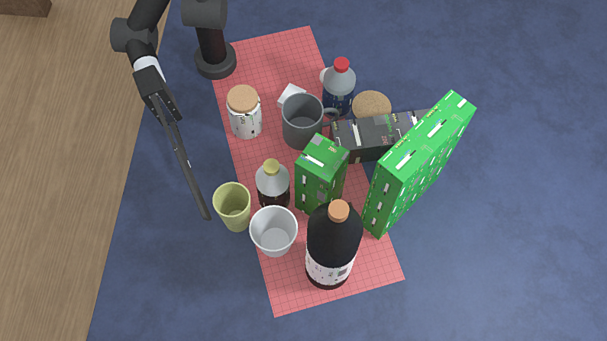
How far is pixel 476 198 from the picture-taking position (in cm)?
112.2

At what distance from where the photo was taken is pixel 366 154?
1.12m

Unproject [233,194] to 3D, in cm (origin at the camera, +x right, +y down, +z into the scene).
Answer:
(-13.5, 4.6, 104.2)

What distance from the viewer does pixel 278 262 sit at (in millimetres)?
1058

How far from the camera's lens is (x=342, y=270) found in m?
0.92

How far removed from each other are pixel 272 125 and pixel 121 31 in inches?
14.44

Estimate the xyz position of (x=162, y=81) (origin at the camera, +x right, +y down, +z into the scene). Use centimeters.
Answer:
(-27.6, -17.4, 105.7)

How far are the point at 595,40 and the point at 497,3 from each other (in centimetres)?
24.9

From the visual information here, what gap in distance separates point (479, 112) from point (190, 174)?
65.2 cm

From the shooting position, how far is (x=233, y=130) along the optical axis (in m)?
1.16

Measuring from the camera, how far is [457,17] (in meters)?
1.33

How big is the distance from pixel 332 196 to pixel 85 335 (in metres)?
1.29

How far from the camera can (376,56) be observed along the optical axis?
50.28 inches

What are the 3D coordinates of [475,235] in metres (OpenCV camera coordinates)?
(0.345, 0.130, 1.087)

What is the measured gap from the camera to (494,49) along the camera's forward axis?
1.29 meters

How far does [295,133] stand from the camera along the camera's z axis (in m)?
1.10

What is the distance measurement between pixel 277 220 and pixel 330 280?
6.62 inches
